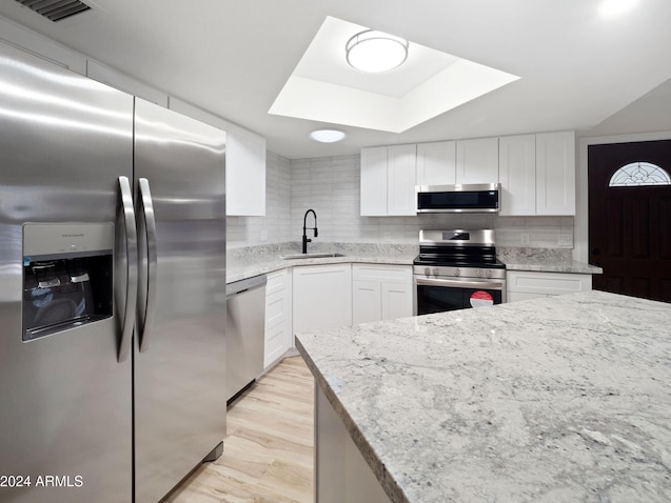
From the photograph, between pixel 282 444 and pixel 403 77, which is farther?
pixel 403 77

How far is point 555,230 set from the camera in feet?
10.6

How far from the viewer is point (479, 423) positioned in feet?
1.68

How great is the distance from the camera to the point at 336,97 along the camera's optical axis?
2752 millimetres

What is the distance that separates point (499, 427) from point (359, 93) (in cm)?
289

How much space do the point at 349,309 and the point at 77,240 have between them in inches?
101

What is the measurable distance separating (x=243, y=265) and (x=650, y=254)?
12.6ft

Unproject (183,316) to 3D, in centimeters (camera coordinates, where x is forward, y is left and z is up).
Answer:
(150, 71, -30)

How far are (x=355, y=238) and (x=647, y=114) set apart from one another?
288cm

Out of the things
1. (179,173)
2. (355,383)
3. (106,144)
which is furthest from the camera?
(179,173)

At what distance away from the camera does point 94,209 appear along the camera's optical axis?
111 cm

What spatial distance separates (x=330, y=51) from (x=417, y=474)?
249 cm

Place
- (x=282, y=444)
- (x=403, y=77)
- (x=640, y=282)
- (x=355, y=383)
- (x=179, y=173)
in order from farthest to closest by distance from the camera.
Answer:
1. (x=640, y=282)
2. (x=403, y=77)
3. (x=282, y=444)
4. (x=179, y=173)
5. (x=355, y=383)

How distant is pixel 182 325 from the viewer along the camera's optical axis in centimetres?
149

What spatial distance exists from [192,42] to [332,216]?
8.54ft

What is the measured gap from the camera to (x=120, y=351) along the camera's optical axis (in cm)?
121

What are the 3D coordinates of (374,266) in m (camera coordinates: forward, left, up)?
(3.28, -0.40, -0.16)

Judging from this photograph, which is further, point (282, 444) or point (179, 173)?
point (282, 444)

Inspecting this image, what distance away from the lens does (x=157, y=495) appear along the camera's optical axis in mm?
1369

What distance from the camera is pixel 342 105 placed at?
277 cm

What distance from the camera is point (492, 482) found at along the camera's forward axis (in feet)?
1.27

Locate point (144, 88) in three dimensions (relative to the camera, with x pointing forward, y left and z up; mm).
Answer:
(1937, 1151, 983)
